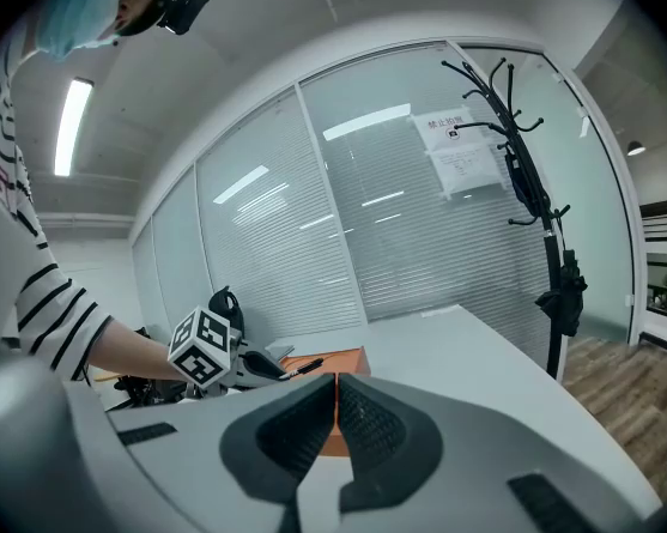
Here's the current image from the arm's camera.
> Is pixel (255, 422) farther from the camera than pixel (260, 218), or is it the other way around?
pixel (260, 218)
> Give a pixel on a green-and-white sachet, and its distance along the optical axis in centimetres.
no green-and-white sachet in view
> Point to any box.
(337, 362)
